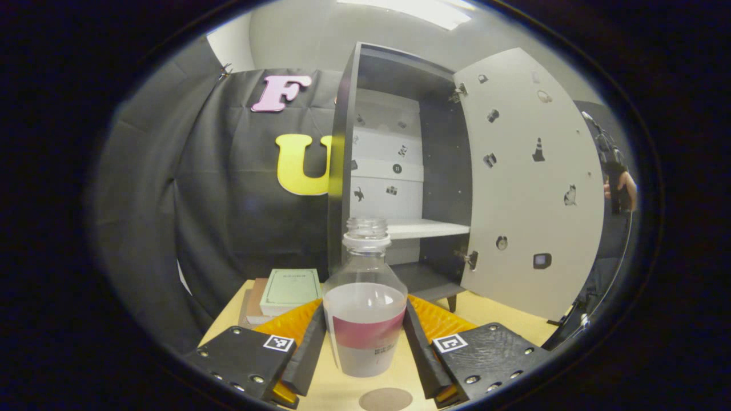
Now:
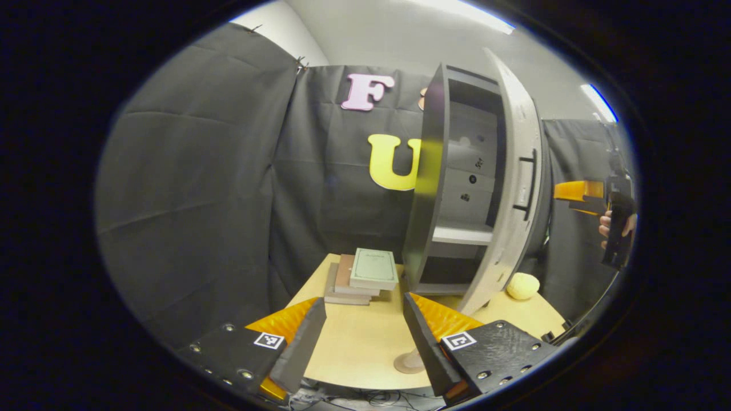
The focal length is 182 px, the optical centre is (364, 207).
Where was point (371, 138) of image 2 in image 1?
[279, 139]
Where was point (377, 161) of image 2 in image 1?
[285, 164]
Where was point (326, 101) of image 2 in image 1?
[236, 106]
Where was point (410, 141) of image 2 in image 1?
[323, 139]
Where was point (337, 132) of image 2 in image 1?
[243, 136]
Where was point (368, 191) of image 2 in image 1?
[277, 201]
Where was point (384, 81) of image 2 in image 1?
[300, 81]
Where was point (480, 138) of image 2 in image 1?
[401, 124]
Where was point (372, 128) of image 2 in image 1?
[282, 129]
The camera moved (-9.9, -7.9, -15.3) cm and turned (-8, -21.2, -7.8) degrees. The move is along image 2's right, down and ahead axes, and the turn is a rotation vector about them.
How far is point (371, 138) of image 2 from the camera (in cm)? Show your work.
In image 1: (279, 139)
Lens distortion: too large to triangulate
Estimated depth ≈ 89.7 cm
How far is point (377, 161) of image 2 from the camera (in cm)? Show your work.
In image 1: (285, 164)
Lens distortion: too large to triangulate
Estimated depth ≈ 90.5 cm
